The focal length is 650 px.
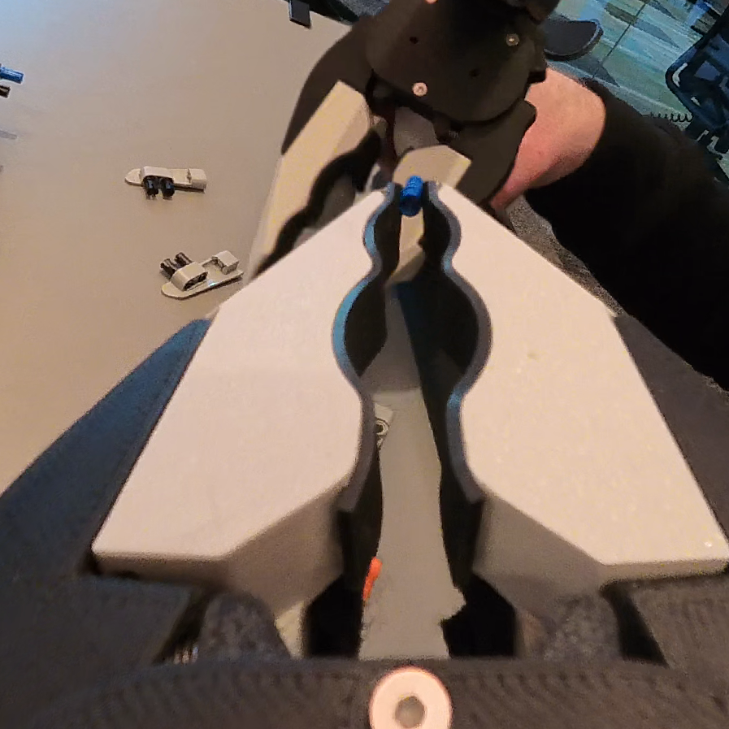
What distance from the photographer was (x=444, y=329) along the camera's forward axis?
0.356ft

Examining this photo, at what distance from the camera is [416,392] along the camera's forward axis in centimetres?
31.5

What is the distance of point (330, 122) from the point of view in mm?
264

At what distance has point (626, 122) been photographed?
32.5 cm

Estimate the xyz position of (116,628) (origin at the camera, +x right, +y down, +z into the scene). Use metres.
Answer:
(-0.021, 0.022, 0.065)

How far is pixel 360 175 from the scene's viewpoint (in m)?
0.287

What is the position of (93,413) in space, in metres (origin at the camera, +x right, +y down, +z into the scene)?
(-0.033, 0.005, 0.085)

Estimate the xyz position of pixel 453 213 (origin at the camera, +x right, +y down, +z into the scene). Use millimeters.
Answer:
(17, -28, 115)

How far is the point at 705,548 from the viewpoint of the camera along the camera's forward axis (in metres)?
0.066

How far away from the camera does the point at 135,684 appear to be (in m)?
0.057

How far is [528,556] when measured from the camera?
69 mm

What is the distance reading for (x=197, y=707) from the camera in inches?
2.19
